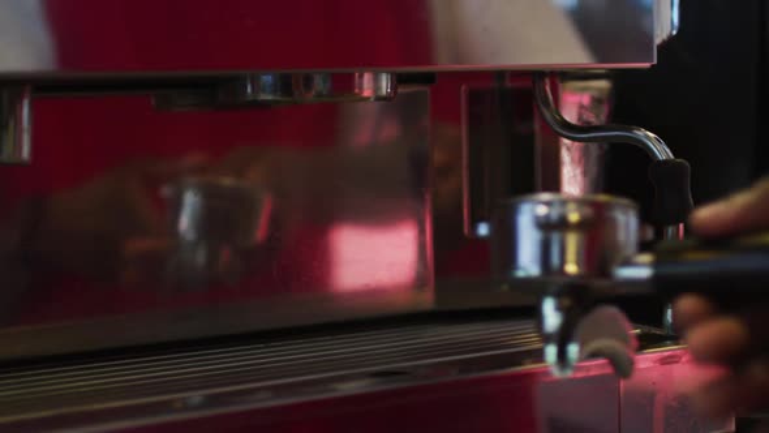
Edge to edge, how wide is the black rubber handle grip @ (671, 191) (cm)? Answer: 2.5
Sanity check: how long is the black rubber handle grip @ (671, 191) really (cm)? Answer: 4.5
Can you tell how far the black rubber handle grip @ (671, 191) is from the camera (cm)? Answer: 99.5
